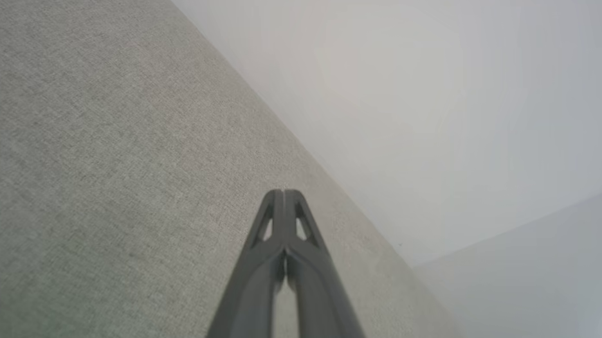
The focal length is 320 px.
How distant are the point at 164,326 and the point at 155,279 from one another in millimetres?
25

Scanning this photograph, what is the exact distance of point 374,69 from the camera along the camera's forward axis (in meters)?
0.56

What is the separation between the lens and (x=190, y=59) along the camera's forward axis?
0.32 metres

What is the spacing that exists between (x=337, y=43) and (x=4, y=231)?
506mm

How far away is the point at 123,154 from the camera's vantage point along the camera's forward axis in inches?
7.73

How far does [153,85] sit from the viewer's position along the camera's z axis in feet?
0.82

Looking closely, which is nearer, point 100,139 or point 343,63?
point 100,139

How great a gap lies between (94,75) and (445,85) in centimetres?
54.2

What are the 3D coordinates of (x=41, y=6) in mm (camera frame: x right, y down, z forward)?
(-185, -116, 205)

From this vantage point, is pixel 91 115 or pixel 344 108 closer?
pixel 91 115

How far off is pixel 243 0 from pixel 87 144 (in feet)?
1.34

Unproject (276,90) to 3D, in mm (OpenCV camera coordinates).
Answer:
(-46, -147, 588)

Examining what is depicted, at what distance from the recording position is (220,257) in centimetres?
21.7

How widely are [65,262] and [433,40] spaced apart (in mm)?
559

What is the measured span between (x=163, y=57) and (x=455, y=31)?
0.46 meters

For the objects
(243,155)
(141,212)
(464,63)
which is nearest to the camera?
(141,212)

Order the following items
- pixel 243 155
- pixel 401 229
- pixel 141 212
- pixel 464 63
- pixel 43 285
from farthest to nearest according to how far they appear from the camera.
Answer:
pixel 401 229 → pixel 464 63 → pixel 243 155 → pixel 141 212 → pixel 43 285

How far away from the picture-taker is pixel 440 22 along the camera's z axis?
1.629 feet

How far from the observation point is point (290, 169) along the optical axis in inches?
13.65

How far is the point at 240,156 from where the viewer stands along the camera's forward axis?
0.952 feet

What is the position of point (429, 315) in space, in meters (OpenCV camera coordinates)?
(0.171, 0.194, 0.435)

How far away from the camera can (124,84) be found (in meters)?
0.23

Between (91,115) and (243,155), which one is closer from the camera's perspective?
(91,115)
